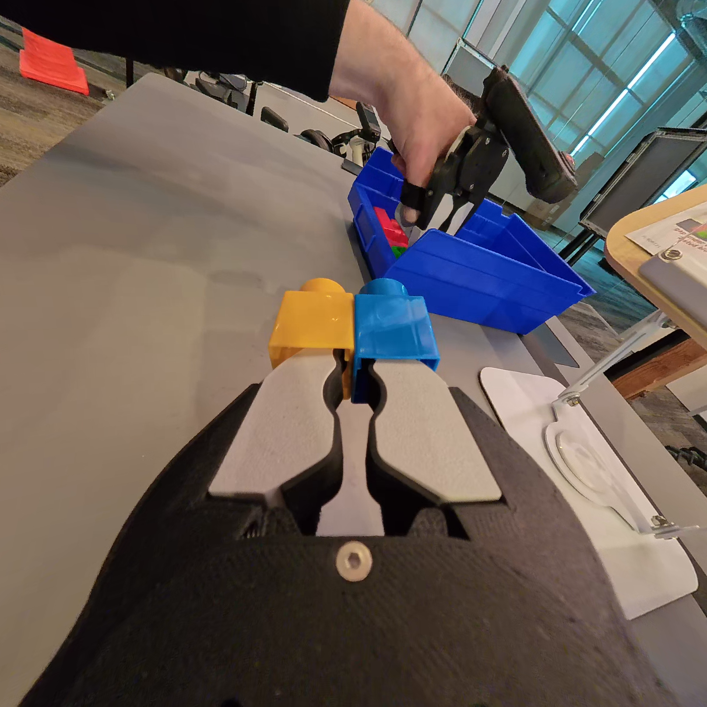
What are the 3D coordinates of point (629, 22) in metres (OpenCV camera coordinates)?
(3.583, -4.296, 3.851)

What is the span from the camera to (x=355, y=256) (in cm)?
39.3

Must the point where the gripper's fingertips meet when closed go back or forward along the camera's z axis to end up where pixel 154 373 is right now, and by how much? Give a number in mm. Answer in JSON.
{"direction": "forward", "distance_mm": 41}

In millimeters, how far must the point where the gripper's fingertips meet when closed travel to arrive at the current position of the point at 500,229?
503

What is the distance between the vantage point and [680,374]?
6.535 ft

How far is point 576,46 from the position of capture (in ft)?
13.07

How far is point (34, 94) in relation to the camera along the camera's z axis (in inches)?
64.83

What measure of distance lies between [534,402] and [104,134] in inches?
22.39

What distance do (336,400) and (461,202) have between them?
0.31 m

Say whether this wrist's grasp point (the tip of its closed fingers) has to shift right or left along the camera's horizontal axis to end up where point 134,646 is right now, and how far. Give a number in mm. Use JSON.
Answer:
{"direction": "left", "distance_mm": 31}

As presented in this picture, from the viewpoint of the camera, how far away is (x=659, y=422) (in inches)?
93.83

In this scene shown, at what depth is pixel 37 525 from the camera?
12.5 centimetres

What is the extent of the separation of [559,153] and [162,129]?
1.515 ft

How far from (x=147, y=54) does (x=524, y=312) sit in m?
0.48

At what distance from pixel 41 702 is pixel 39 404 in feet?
0.54

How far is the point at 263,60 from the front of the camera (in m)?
0.27

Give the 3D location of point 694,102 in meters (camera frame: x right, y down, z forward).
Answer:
(4.906, -3.607, 4.270)

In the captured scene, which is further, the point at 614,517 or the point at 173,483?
the point at 614,517

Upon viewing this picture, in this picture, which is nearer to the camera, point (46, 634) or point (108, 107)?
point (46, 634)

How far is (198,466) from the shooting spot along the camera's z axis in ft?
0.23

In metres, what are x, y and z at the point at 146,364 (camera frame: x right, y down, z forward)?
(-0.131, 0.007, 0.188)

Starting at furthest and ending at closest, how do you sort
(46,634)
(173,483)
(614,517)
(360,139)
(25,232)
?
(360,139) → (614,517) → (25,232) → (46,634) → (173,483)

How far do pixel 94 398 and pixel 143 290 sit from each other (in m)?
0.09

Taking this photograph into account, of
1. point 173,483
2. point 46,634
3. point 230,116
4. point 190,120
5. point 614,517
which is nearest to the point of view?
point 173,483

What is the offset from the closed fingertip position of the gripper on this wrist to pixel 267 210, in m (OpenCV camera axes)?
(-0.109, -0.172, 0.227)

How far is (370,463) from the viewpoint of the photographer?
7.5cm

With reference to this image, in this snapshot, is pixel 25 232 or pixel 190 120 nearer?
pixel 25 232
